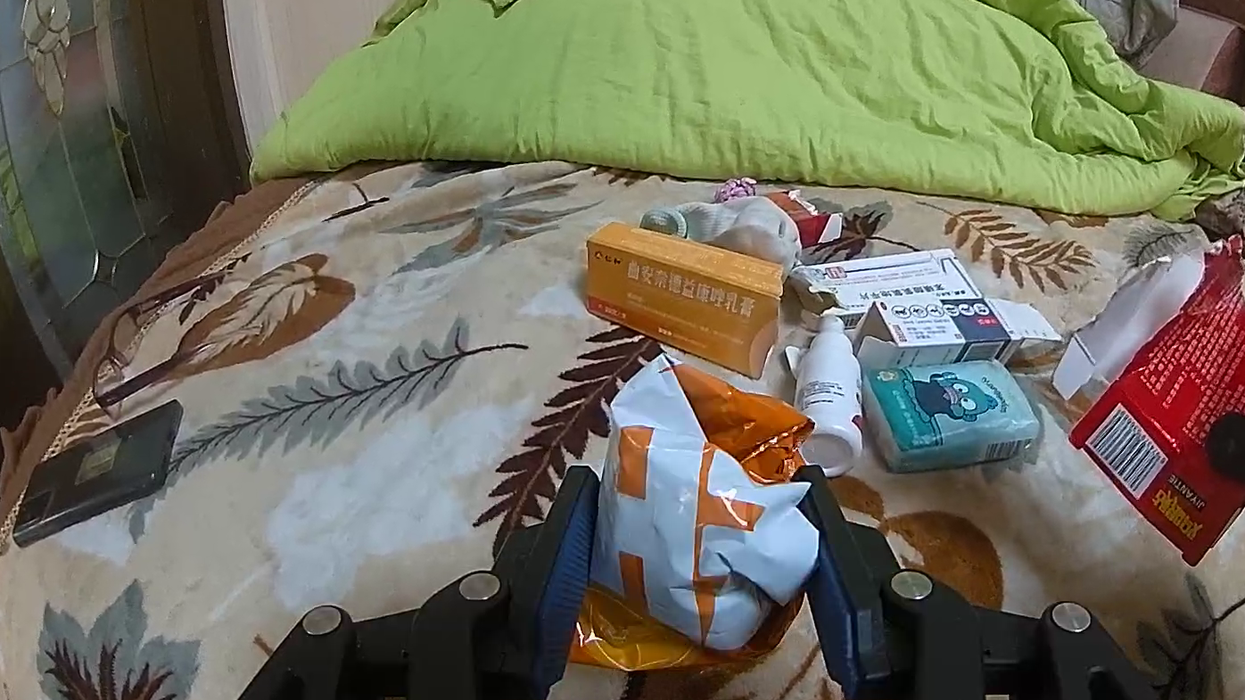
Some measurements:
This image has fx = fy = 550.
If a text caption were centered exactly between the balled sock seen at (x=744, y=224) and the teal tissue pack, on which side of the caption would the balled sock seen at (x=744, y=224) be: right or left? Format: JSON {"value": "left"}
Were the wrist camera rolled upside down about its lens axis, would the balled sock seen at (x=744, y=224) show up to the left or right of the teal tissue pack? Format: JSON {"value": "right"}
